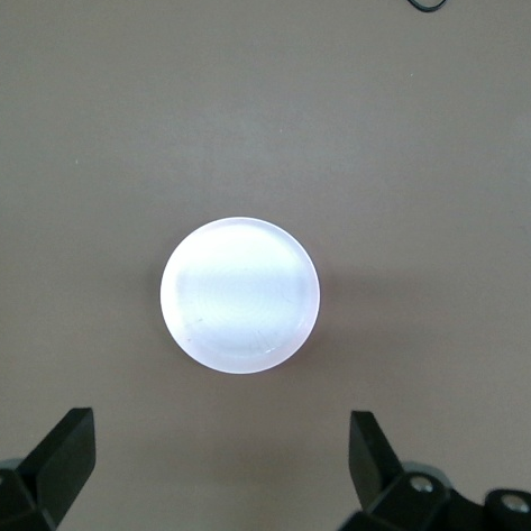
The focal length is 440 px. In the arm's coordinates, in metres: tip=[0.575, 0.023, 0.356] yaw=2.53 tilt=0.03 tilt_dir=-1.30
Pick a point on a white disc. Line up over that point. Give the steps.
White disc: pixel (238, 286)
Going straight down, the gripper lands at: (250, 284)
Offset right in the picture ≈ -0.014 m
Offset up in the picture ≈ -0.003 m
Picture right, in the arm's axes = (cos(yaw), sin(yaw)) = (cos(2.53), sin(2.53)) = (-0.819, 0.574)
Picture up, in the arm's axes = (-sin(yaw), cos(yaw)) = (-0.574, -0.819)
Move = offset right × picture right + offset up × picture up = -0.014 × (-0.819, 0.574) + (-0.003) × (-0.574, -0.819) = (0.013, -0.006) m
New position = tip + move = (0.575, 0.023) + (0.013, -0.006) = (0.588, 0.017) m
Distance to move = √(0.013² + (-0.006)²) = 0.014 m
Lined up already (within 0.02 m)? 0.014 < 0.02, so yes
